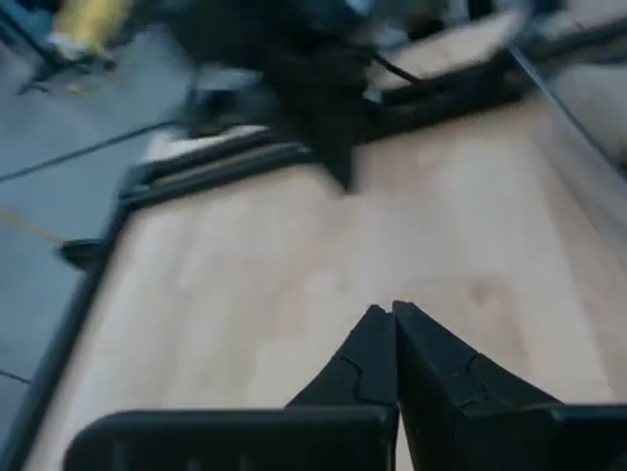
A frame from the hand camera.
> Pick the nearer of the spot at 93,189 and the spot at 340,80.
the spot at 340,80
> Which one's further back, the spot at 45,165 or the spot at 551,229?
the spot at 45,165
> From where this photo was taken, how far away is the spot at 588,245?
31.7 centimeters
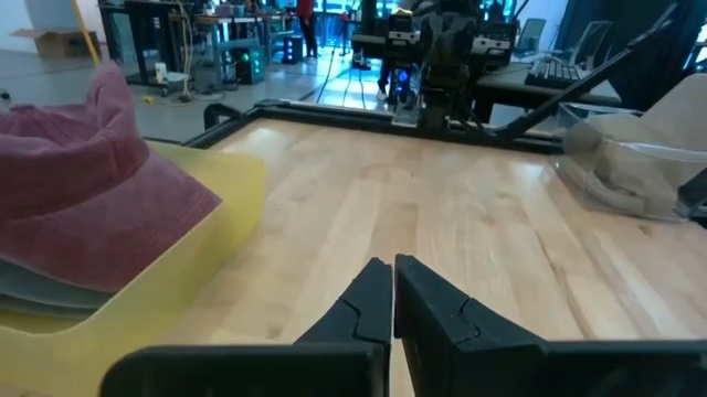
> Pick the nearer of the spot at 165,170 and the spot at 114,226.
the spot at 114,226
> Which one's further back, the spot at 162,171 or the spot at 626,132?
the spot at 626,132
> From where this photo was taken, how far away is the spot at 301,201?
45.0 centimeters
